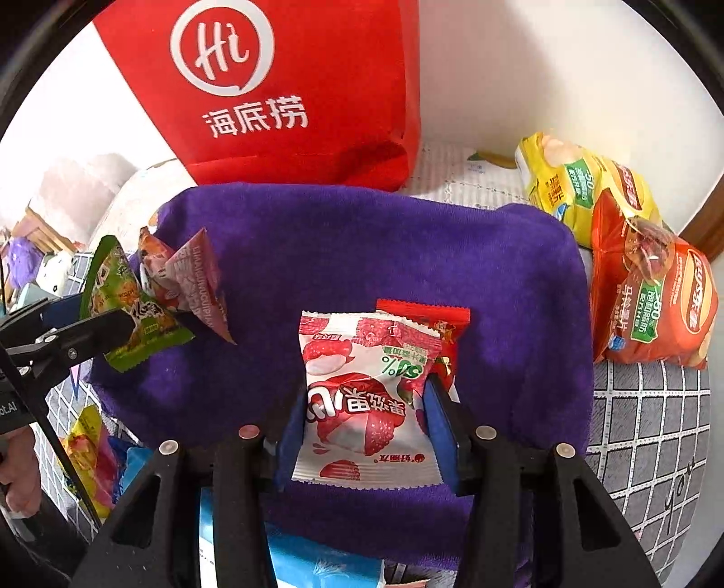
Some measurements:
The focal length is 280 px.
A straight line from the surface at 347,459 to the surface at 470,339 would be 4.1 in long.
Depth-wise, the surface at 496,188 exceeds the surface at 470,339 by 2.4 in.
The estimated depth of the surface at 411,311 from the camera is 6.3 in.
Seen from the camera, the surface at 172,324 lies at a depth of 6.0 in.
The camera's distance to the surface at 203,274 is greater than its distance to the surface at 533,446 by 1.3 in.
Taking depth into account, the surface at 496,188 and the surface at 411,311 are 6.2 in apart.
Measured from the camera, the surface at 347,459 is 3.6 in away.
